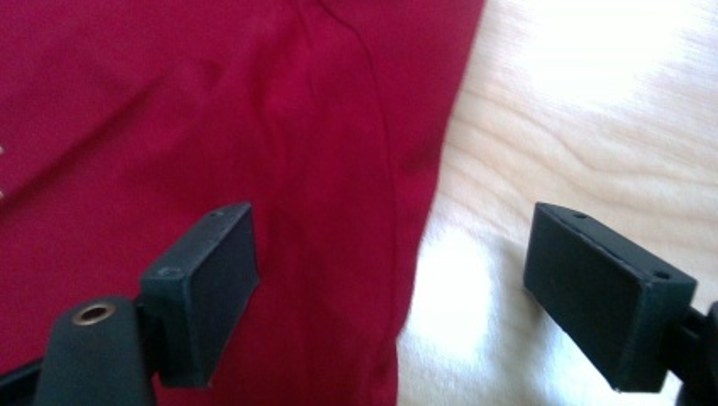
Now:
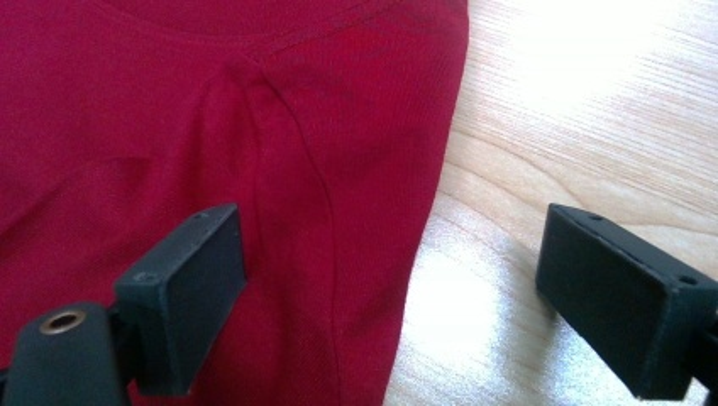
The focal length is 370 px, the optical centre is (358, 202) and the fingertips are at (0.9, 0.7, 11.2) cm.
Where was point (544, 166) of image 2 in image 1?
[544, 122]
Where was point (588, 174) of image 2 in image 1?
[585, 130]
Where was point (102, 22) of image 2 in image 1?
out of view
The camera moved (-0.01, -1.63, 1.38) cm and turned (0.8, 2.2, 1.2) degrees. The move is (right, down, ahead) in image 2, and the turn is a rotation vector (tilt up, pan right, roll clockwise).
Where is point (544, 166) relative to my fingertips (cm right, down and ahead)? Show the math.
In image 1: (544, 122)
Lens distortion: small
With the camera's turn undone = (544, 122) rotated by (-0.8, -2.2, -1.2) degrees = (524, 125)
Parallax in y = 125 - 166 = -41 px
Pixels from centre = 125 - 202 = -77 px
Depth = (focal length · move down - pixels from centre · move ahead) / parallax = (370 · (-1.63) - (-77) · 1.38) / (-41) = (-603.1 - (-106.26)) / (-41) = -496.84 / (-41) = 12.1 cm
Right of the camera = (x - centre x) · depth / focal length = (544 - 358) · 12.1 / 370 = 6.1 cm
Down from the camera = (y - centre y) · depth / focal length = (166 - 202) · 12.1 / 370 = -1.2 cm
From the fingertips = (right, down, depth) - fingertips = (6.1, -1.2, 12.1) - (0.9, 0.7, 11.2) = (5.2, -1.9, 0.9) cm
Would closing now pinch that exact spot? no
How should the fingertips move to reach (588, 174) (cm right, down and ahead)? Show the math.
In image 1: (585, 130)
Lens distortion: small
With the camera's turn undone = (585, 130) rotated by (-0.8, -2.2, -1.2) degrees = (564, 132)
Parallax in y = 132 - 174 = -42 px
Pixels from centre = 132 - 202 = -70 px
Depth = (focal length · move down - pixels from centre · move ahead) / parallax = (370 · (-1.63) - (-70) · 1.38) / (-42) = (-603.1 - (-96.6)) / (-42) = -506.5 / (-42) = 12.1 cm
Right of the camera = (x - centre x) · depth / focal length = (588 - 358) · 12.1 / 370 = 7.5 cm
Down from the camera = (y - centre y) · depth / focal length = (174 - 202) · 12.1 / 370 = -0.9 cm
From the fingertips = (right, down, depth) - fingertips = (7.5, -0.9, 12.1) - (0.9, 0.7, 11.2) = (6.6, -1.6, 0.9) cm
Would closing now pinch that exact spot? no
